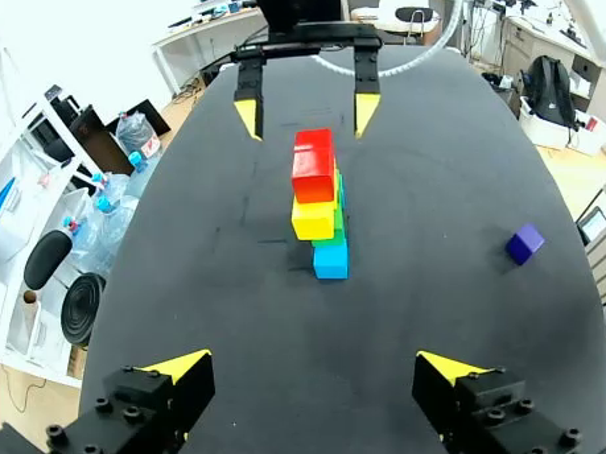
does the spot at (244, 56) sit closer to the lens than the spot at (147, 99) does
Yes.

Tell me which of the spot at (400, 174) and the spot at (450, 75) is more distant from the lens.
Farther: the spot at (450, 75)

In terms of distance from the camera, does the spot at (303, 145) exceed the spot at (515, 122)?
No.

need distance the spot at (400, 174) to the spot at (244, 56)
(in cm) Round it.
Looks like 24 cm.

What's the distance to the spot at (104, 226) from the camera position, in cm? Round it.
About 101 cm.

Estimate how far the spot at (147, 99) lies from the spot at (515, 122) in the physical scene. (in cm) Round it.
They're about 224 cm apart.

How far are the spot at (104, 226) and the spot at (303, 145) from each other, in cm? Round it.
Looks like 118 cm.

